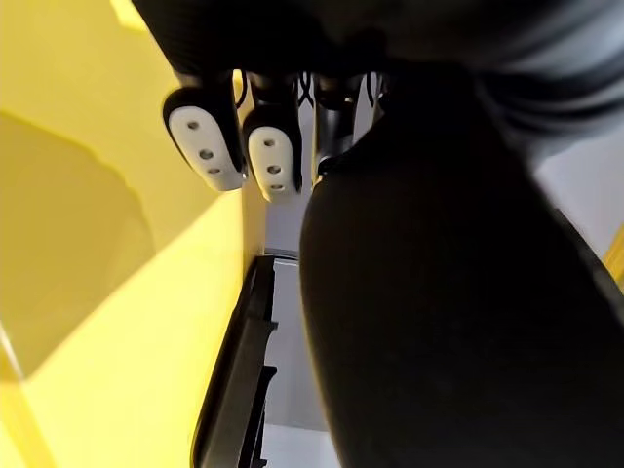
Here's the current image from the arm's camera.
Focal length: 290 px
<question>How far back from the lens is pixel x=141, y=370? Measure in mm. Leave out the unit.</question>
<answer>137</answer>
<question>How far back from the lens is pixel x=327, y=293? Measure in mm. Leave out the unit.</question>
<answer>70</answer>
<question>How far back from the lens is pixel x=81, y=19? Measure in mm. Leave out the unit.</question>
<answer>85</answer>
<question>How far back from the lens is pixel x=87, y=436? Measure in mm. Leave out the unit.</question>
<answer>106</answer>
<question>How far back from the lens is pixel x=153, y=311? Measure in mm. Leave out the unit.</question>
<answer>142</answer>
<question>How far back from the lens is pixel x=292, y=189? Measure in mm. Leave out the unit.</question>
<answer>106</answer>
